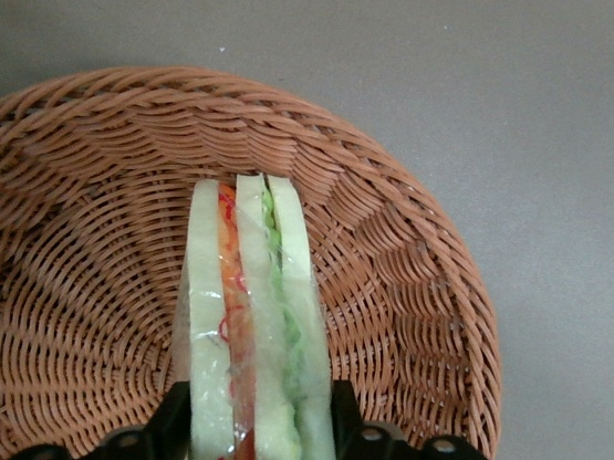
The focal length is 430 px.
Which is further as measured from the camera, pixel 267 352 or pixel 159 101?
pixel 159 101

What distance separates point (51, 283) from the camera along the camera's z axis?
21.8cm

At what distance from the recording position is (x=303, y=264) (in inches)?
6.65

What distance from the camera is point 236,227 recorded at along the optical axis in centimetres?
17.0

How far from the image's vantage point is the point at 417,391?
0.22m

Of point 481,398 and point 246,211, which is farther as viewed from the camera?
point 481,398

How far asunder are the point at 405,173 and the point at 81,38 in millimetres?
176

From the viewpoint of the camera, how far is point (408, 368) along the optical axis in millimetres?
223

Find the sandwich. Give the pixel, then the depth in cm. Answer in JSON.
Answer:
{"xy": [255, 324], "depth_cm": 15.2}

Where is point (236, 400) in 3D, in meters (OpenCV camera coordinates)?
(-0.023, 0.056, 0.141)

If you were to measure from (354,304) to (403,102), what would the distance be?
111 millimetres

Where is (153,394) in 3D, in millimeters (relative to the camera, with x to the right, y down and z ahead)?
(-81, 87, 229)

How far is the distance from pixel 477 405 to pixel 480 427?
1.1cm

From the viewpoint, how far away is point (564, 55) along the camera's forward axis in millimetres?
229

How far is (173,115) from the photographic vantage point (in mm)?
184

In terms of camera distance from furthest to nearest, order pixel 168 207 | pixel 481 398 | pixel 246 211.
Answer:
1. pixel 168 207
2. pixel 481 398
3. pixel 246 211

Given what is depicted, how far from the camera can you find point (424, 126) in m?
0.23

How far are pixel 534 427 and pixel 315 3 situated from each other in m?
0.28
